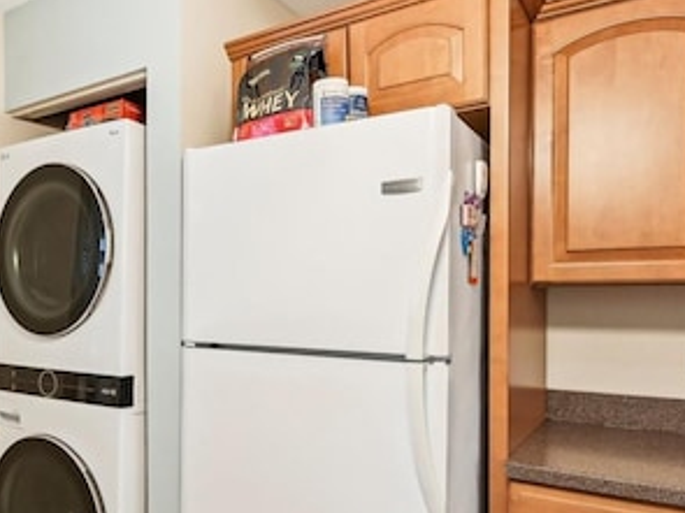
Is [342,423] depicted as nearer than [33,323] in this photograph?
Yes

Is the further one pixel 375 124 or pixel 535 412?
pixel 535 412

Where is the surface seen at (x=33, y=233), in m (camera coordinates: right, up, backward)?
(-1.11, 0.09, -2.06)

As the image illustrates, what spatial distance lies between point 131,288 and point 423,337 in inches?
36.7

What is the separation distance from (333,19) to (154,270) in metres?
0.94

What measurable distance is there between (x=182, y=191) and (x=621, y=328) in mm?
1453

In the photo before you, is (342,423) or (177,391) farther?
(177,391)

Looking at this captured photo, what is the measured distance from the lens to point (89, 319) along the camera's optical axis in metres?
1.89

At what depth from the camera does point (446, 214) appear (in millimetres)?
1485

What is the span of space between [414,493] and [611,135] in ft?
3.70

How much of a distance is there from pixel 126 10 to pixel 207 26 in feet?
0.92

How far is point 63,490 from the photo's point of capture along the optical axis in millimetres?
1917

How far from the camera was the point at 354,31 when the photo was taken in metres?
1.93

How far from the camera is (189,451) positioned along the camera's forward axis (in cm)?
175

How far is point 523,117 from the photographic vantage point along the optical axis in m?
1.91

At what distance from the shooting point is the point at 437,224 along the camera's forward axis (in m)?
1.48

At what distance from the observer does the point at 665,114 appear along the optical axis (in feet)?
6.20

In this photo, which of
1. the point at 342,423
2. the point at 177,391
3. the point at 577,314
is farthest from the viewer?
the point at 577,314

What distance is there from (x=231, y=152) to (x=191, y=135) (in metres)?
0.27

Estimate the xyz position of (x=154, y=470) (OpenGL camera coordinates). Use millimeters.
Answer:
(-602, -679, -1868)

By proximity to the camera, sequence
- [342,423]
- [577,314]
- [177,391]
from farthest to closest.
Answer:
[577,314]
[177,391]
[342,423]

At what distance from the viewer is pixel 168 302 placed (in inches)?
74.0

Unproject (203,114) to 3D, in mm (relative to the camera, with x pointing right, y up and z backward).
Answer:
(-463, 455, -1987)
